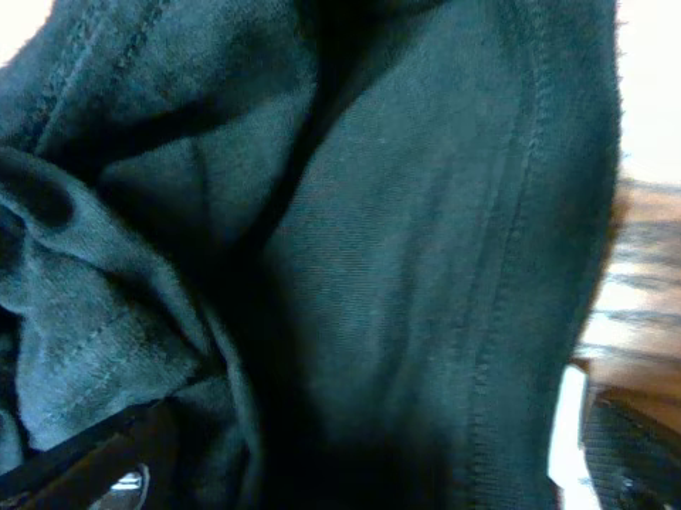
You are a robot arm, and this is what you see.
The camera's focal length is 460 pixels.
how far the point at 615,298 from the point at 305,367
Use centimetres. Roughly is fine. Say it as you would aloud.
Seven centimetres
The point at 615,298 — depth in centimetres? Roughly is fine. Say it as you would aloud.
Nine centimetres
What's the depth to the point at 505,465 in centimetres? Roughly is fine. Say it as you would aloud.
Ten centimetres
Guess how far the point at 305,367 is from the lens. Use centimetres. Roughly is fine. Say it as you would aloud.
Twelve centimetres
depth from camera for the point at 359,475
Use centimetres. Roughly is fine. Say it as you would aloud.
Eleven centimetres
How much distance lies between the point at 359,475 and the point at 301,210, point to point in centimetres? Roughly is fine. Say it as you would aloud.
Seven centimetres
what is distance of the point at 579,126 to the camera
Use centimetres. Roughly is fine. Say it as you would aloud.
Nine centimetres
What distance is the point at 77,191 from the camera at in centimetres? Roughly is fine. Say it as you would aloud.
Ten centimetres
